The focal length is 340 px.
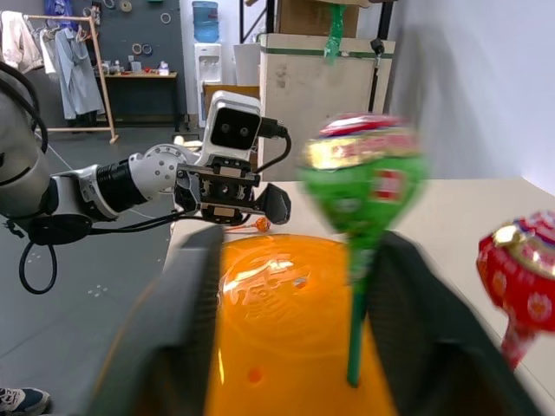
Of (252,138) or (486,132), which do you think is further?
(486,132)

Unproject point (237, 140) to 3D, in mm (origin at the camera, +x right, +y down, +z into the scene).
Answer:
(-32, -61, 318)

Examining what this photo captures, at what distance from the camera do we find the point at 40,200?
0.317 metres

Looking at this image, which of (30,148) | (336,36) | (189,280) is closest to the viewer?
(189,280)

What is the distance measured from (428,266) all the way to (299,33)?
0.997 metres

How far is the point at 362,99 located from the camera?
1032mm

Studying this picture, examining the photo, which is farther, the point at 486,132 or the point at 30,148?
the point at 486,132

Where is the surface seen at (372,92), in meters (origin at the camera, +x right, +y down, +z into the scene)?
(0.301, -0.344, 1.020)

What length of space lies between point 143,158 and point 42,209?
107 millimetres

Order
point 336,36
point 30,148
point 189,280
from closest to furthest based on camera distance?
1. point 189,280
2. point 30,148
3. point 336,36

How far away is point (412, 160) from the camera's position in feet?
0.258

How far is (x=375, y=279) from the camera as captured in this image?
3.31 inches

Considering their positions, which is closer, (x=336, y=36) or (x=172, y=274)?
(x=172, y=274)

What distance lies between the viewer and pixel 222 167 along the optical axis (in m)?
0.314

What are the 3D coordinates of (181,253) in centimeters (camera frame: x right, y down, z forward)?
(-2.1, 1.1, 7.8)

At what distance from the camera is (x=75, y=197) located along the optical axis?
13.72 inches

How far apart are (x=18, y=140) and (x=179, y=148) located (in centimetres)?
14.1

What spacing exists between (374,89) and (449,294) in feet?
3.453

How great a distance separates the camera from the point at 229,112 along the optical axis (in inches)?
11.70

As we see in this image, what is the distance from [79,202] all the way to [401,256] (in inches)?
14.07

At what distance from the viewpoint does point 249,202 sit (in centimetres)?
33.6

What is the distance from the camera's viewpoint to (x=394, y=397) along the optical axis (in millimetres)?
74
